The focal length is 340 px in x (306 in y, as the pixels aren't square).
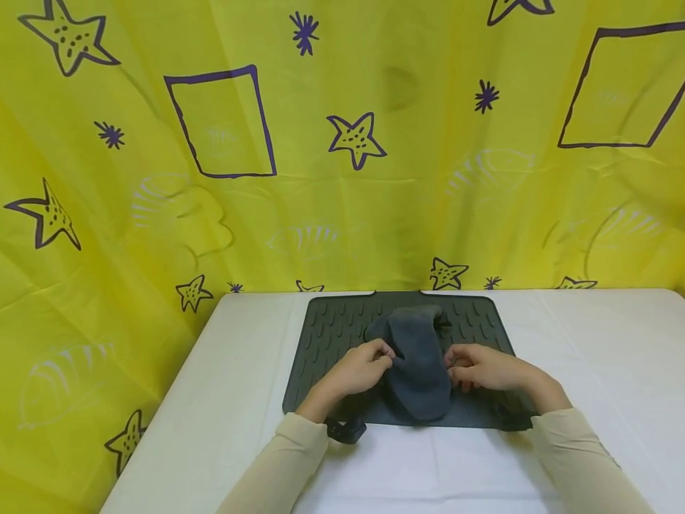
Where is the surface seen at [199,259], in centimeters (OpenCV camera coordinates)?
(-32.1, 0.5, 75.2)

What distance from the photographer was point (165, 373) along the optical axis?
0.626 meters

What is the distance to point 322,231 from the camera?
26.90 inches

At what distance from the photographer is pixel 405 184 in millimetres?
601

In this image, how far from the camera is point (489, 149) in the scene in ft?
1.820

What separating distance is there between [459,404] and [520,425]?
9.1 cm

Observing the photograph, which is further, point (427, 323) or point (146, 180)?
point (146, 180)

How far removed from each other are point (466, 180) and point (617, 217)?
0.951 ft

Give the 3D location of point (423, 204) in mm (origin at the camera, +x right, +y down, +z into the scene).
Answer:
(151, -109, 626)

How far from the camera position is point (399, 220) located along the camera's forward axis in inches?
25.75

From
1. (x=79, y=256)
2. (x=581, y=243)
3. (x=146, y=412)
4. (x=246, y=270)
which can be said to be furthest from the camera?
(x=246, y=270)

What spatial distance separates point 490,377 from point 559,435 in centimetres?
10.0

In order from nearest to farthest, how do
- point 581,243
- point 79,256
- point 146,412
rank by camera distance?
point 79,256 < point 146,412 < point 581,243

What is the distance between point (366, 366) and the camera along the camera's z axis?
483 millimetres

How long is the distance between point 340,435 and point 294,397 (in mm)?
133

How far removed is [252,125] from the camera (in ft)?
1.712

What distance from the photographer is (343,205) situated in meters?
0.641

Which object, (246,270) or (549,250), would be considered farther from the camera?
(246,270)

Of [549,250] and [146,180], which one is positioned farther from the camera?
[549,250]

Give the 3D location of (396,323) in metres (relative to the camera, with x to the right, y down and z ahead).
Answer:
(0.093, 0.126, 0.576)

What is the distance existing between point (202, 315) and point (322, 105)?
1.940 feet

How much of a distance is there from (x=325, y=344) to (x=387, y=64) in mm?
532

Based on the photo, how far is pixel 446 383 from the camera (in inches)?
20.63
